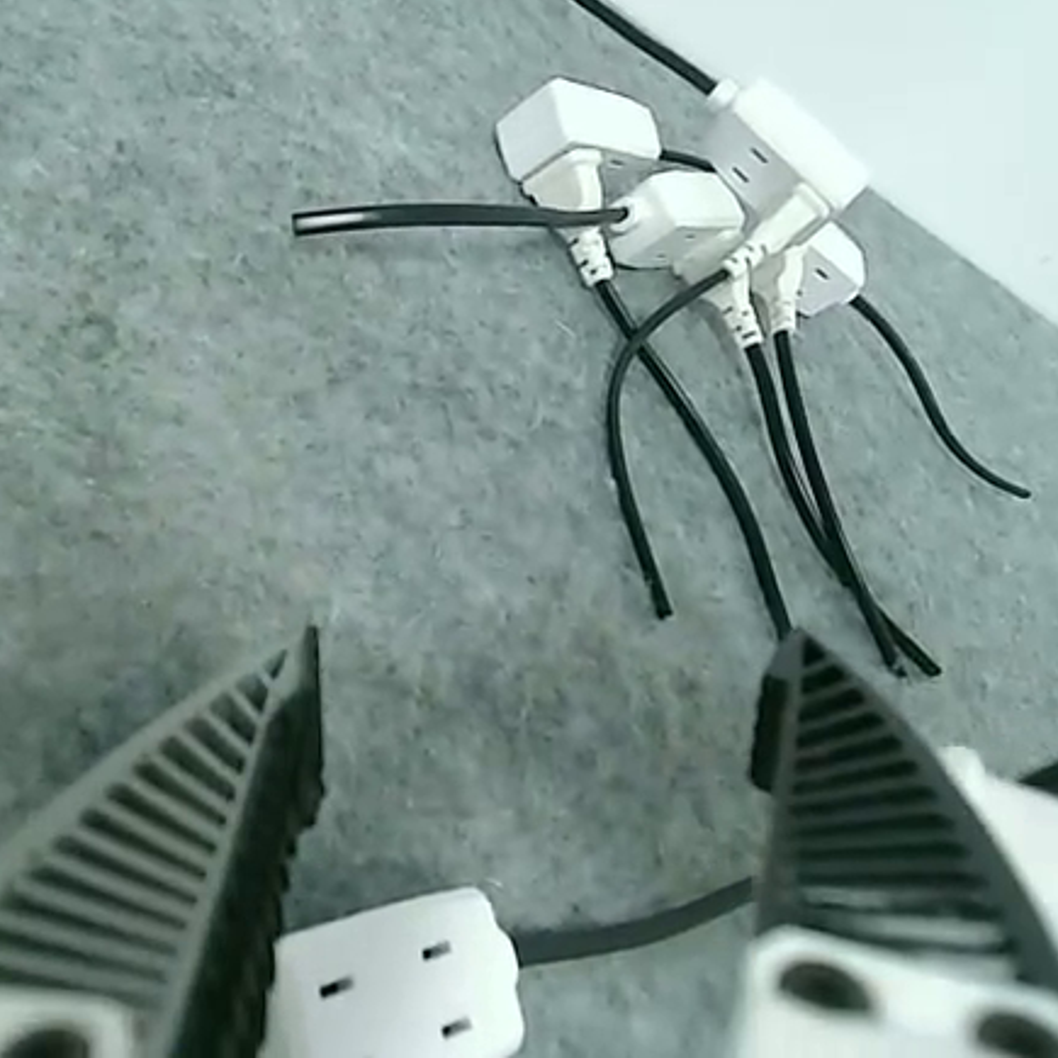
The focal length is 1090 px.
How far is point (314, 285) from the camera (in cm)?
27.0
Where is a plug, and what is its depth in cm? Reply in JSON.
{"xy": [687, 217], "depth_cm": 34.9}
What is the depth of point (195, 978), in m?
0.080
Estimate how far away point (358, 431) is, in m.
0.256
